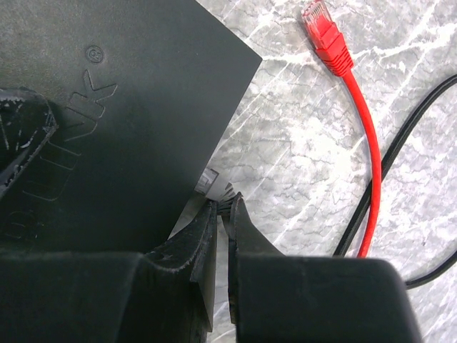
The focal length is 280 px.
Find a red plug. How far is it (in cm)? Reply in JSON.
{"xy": [327, 39], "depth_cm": 14.5}
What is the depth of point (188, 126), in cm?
11.0
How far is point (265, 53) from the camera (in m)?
0.145
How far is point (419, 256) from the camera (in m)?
0.275
